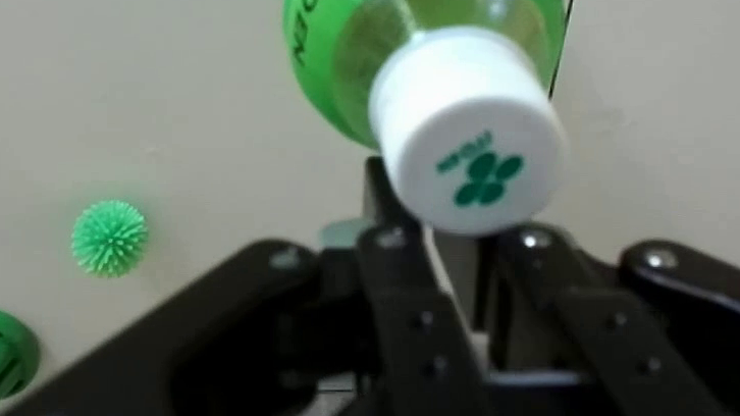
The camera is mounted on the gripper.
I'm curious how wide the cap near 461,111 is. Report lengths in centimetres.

2.9 cm

